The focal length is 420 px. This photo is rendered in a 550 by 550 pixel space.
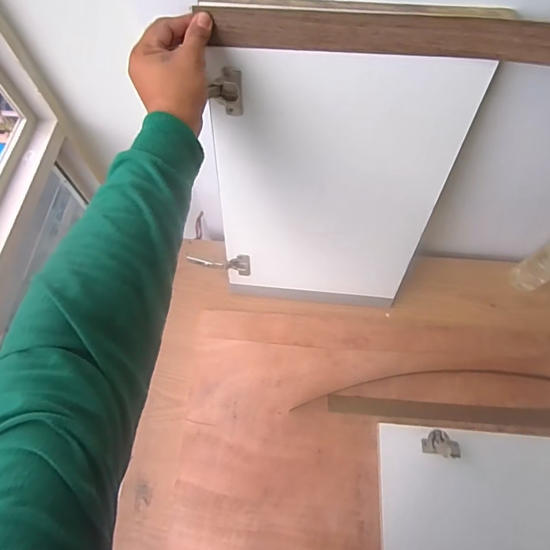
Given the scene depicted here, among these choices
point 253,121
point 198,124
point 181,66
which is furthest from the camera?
point 253,121

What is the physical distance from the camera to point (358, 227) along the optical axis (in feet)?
2.211

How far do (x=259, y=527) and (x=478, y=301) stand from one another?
0.576 m

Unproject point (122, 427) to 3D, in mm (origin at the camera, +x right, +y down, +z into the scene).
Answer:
(-110, 108, 306)

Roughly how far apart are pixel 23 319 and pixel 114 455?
11.7 centimetres

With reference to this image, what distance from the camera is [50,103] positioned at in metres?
0.617

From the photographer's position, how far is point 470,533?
668 millimetres

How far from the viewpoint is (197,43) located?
39.9 centimetres

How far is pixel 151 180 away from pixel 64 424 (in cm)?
20.7

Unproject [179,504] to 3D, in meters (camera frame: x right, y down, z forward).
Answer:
(-0.158, 0.372, 0.704)

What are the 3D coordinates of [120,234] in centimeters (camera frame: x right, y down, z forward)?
(-12.8, -3.5, 34.1)

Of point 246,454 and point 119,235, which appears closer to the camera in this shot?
point 119,235

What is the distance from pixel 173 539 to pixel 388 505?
0.346 metres

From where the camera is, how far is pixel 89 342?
306 mm

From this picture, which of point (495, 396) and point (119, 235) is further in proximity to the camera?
point (495, 396)

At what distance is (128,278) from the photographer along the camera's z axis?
0.335 meters

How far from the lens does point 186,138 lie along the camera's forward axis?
1.285ft

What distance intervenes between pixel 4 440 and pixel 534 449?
77.3 cm

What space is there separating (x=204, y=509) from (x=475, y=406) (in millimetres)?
491

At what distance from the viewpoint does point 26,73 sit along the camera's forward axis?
0.566 m

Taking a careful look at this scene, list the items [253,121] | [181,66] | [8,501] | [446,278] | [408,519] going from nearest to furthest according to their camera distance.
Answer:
[8,501] → [181,66] → [253,121] → [408,519] → [446,278]

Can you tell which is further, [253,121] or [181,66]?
[253,121]

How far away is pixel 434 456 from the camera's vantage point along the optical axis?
70.8cm
